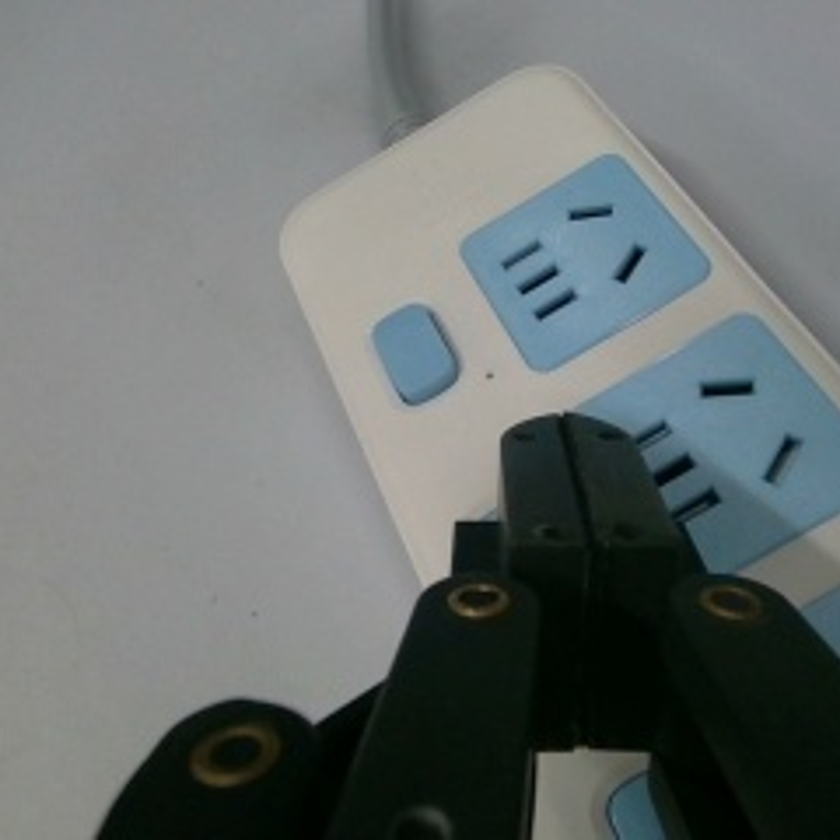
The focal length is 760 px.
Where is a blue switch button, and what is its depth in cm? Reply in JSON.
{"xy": [418, 358], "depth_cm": 13.0}
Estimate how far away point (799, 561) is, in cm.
10.0
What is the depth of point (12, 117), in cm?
26.0
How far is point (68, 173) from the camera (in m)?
0.24
